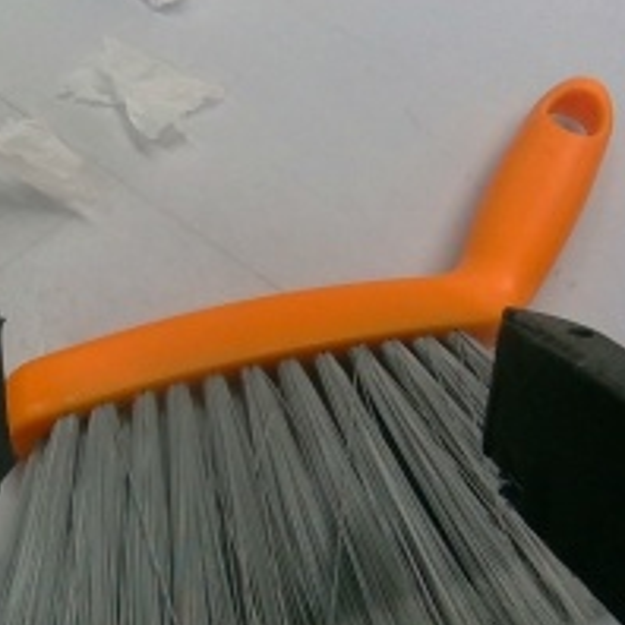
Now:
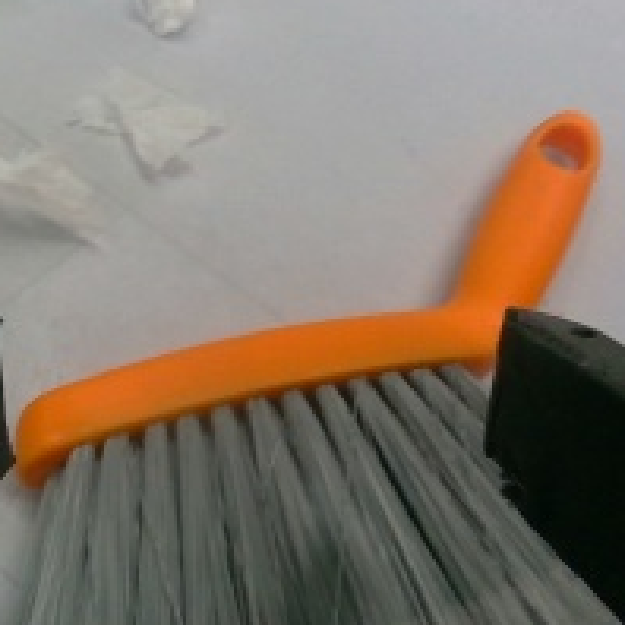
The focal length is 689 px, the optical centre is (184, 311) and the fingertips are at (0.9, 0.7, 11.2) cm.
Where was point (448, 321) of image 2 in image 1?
[454, 288]
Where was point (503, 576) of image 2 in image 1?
[514, 550]
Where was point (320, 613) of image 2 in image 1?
[317, 590]
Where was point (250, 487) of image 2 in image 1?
[244, 459]
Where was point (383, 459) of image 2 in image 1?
[385, 429]
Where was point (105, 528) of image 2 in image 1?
[90, 502]
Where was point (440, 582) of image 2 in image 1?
[446, 557]
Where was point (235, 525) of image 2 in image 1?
[227, 499]
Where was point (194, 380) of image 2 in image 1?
[185, 348]
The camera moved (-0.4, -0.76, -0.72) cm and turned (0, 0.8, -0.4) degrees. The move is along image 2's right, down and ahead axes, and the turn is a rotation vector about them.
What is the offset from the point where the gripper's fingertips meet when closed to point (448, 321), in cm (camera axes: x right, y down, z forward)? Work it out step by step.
Match in image 1: (454, 288)
Lens distortion: small
Corrected for the turn = (454, 288) rotated by (0, -0.8, 0.4) degrees = (443, 290)
Disparity in y = 290 − 321 = -31 px
Pixels from centre = 290 − 311 = -21 px
Depth = (focal length × move down − pixels from centre × move ahead) / disparity = (689 × (-0.76) − (-21) × (-0.72)) / (-31) = (-523.64 − 15.12) / (-31) = -538.76 / (-31) = 17.4 cm
Right of the camera = (x − centre x) × depth / focal length = (448 − 184) × 17.4 / 689 = 6.7 cm
Down from the camera = (y − centre y) × depth / focal length = (321 − 311) × 17.4 / 689 = 0.3 cm
Offset = (right, down, depth) − fingertips = (6.7, 0.3, 17.4) − (0.9, 0.7, 11.2) = (5.8, -0.4, 6.2) cm
Between the fingers? no
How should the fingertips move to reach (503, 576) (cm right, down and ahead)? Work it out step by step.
Match in image 1: (514, 550)
Lens distortion: small
Corrected for the turn = (514, 550) rotated by (0, -0.8, 0.4) degrees = (501, 551)
Disparity in y = 551 − 576 = -25 px
Pixels from centre = 551 − 311 = 240 px
Depth = (focal length × move down − pixels from centre × move ahead) / disparity = (689 × (-0.76) − 240 × (-0.72)) / (-25) = (-523.64 − (-172.8)) / (-25) = -350.84 / (-25) = 14.0 cm
Right of the camera = (x − centre x) × depth / focal length = (503 − 184) × 14.0 / 689 = 6.5 cm
Down from the camera = (y − centre y) × depth / focal length = (576 − 311) × 14.0 / 689 = 5.4 cm
Offset = (right, down, depth) − fingertips = (6.5, 5.4, 14.0) − (0.9, 0.7, 11.2) = (5.6, 4.7, 2.8) cm
Between the fingers? no
